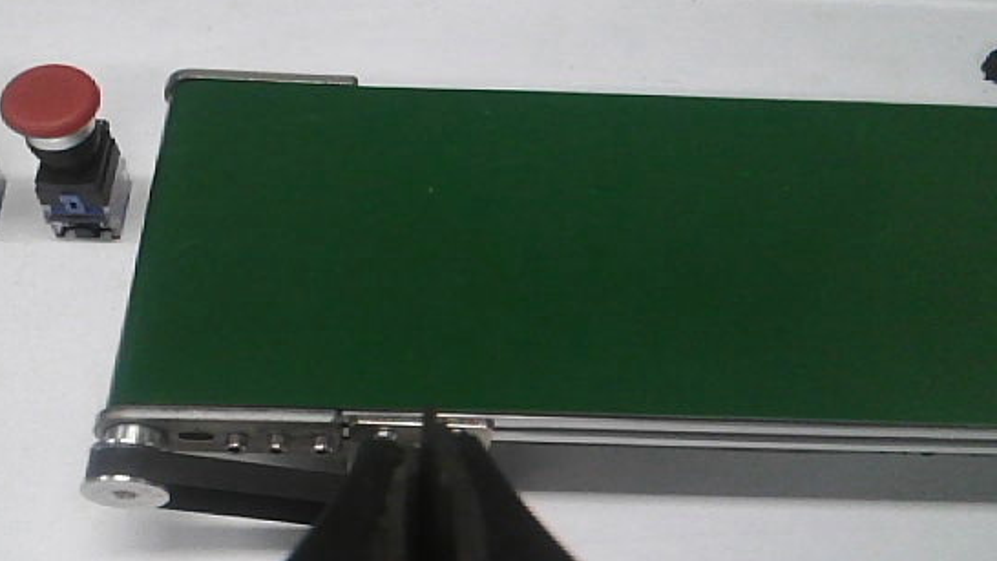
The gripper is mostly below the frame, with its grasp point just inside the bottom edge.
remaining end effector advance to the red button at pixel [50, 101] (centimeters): 27
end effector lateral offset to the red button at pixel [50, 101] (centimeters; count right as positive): -14
